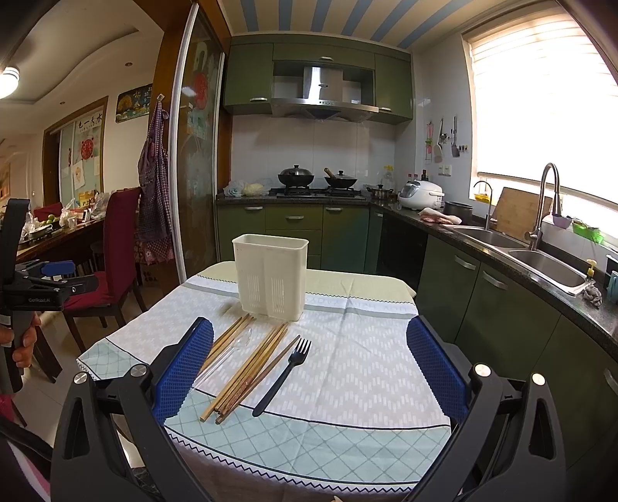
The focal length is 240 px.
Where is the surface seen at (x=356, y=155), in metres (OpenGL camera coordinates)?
(0.522, 1.045, -2.308)

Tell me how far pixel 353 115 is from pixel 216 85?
49.92 inches

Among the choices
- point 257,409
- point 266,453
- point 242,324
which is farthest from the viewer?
point 242,324

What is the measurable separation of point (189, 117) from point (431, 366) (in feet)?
5.227

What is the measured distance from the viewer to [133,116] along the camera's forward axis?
6.092 ft

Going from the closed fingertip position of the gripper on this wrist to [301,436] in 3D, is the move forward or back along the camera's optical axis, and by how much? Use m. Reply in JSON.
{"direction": "forward", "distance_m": 0.102}

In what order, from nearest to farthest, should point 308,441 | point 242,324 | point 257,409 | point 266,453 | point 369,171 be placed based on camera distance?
point 266,453
point 308,441
point 257,409
point 242,324
point 369,171

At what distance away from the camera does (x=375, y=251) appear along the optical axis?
185.3 cm

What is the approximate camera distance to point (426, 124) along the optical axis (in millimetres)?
1767

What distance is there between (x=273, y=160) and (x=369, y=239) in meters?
1.234

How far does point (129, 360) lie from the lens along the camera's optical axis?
30.5 centimetres

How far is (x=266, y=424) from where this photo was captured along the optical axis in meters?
0.247

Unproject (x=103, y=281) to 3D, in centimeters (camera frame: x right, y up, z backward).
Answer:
(-118.8, -15.6, -100.6)

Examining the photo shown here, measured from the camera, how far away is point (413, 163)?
1.957 m

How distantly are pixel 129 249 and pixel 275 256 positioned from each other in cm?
124.2

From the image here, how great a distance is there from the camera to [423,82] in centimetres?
162.4

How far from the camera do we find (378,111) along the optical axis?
5.609 feet

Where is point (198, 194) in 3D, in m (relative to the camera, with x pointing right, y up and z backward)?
(-0.745, 0.419, -1.491)

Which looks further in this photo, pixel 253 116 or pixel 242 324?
pixel 253 116

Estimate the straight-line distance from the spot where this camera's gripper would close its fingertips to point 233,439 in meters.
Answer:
0.229

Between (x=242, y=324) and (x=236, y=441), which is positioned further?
(x=242, y=324)

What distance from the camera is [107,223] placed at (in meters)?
0.827

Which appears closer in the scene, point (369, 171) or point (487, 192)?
point (487, 192)

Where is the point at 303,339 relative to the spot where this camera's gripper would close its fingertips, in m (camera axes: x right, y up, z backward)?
(-0.006, -0.118, -0.289)

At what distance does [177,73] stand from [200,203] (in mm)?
922

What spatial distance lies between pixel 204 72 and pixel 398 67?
1.759 meters

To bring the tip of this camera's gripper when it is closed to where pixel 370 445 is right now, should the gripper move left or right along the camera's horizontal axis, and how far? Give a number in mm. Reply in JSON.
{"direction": "right", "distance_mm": 77}
